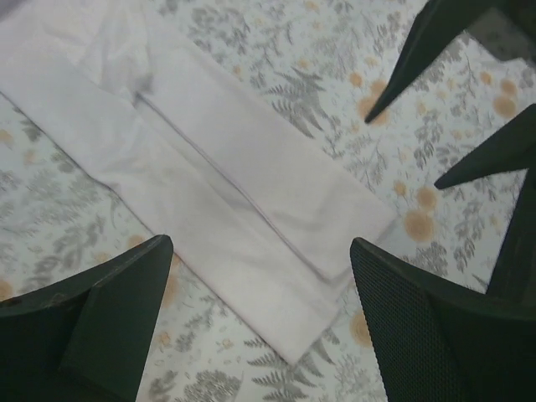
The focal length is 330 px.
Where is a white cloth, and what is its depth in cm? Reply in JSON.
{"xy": [261, 213], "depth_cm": 39.4}
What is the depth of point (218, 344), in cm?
34.5
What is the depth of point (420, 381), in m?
0.083
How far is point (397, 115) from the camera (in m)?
0.468
